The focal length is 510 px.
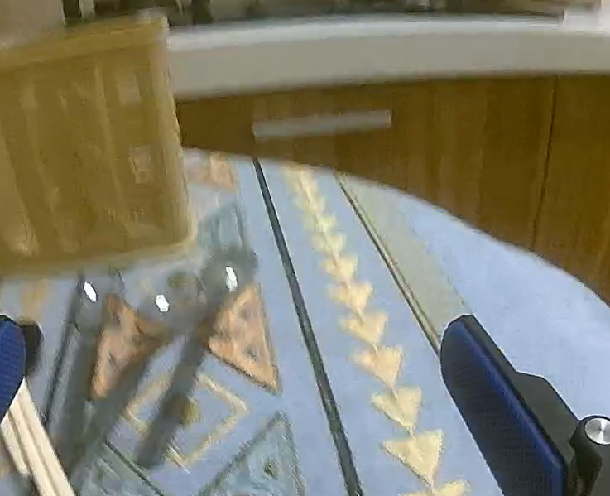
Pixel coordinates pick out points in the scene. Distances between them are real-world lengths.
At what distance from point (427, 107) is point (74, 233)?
1.261ft

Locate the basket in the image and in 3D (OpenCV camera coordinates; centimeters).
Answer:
(48, 151), at (-15.1, -5.5, 27.0)

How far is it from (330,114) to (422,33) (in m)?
0.126

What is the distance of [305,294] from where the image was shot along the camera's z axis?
0.293 m

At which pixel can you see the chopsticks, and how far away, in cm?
(53,474), 17.8 cm

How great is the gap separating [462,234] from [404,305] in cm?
8.6

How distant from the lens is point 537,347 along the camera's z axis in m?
0.245

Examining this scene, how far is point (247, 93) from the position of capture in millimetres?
468

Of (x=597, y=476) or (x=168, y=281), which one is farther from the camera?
(x=168, y=281)

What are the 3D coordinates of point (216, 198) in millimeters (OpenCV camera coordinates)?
(-70, -39, 398)

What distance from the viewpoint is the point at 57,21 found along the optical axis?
34.64 inches

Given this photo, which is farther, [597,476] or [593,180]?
[593,180]

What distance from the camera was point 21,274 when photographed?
310 mm

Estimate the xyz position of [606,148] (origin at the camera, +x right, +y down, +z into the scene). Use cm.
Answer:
(42.7, -12.3, 61.6)

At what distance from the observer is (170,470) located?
0.195m

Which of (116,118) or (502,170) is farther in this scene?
(502,170)

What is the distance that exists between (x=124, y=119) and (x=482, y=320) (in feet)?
0.757

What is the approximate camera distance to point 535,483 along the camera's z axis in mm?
71

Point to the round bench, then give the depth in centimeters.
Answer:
[528, 274], 29.8 centimeters

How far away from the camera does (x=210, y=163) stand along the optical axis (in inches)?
17.89
